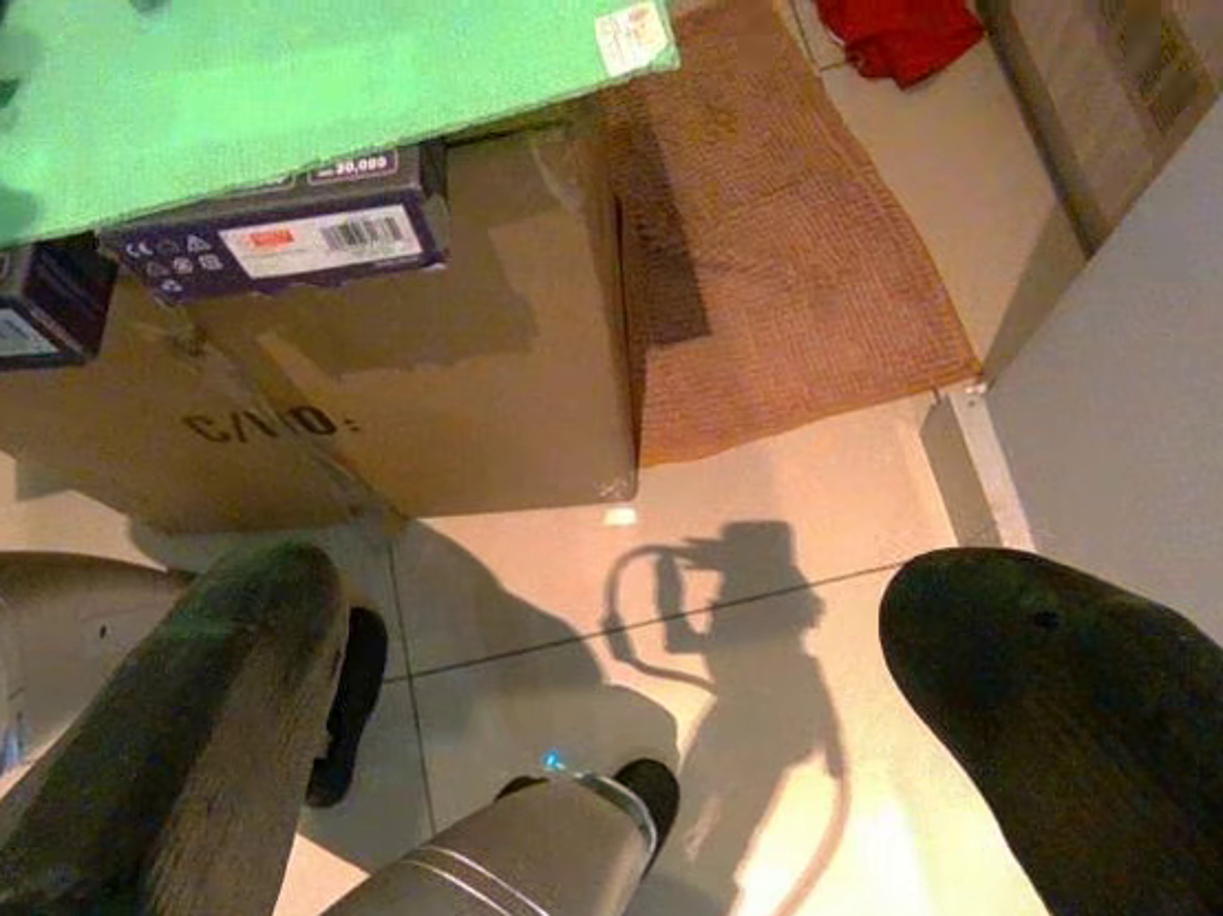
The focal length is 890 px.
Q1. How long is the cardboard box at [367, 215] physically (centimetres)? Answer in JSON.
A1. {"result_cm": 13.5}

Q2. What is the distance between the camera and the cardboard box at [367, 215] (centimetres)? Answer in JSON.
A2. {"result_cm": 34.4}

